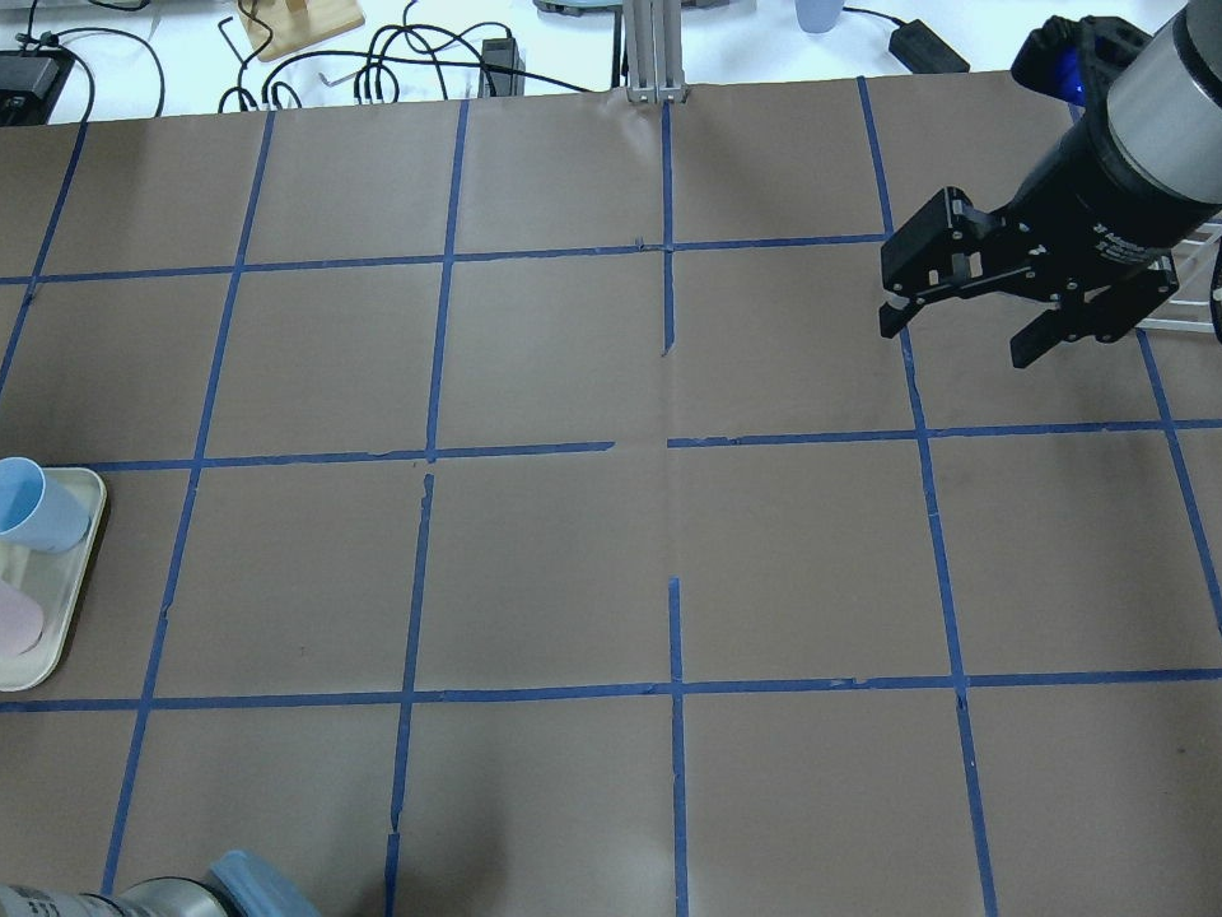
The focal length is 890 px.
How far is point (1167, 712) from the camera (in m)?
0.755
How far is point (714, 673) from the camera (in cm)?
78.9
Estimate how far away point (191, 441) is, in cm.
91.2
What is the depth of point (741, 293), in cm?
95.0
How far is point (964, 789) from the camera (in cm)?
74.0
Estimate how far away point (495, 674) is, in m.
0.799
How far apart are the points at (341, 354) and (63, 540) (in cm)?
31.7
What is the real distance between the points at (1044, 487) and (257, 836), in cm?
76.8
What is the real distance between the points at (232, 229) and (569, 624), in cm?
62.5
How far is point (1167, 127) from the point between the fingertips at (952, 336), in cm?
19.6
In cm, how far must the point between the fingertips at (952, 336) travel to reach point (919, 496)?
32.8
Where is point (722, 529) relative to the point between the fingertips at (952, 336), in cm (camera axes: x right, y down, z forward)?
-11.8, 14.2, 29.4
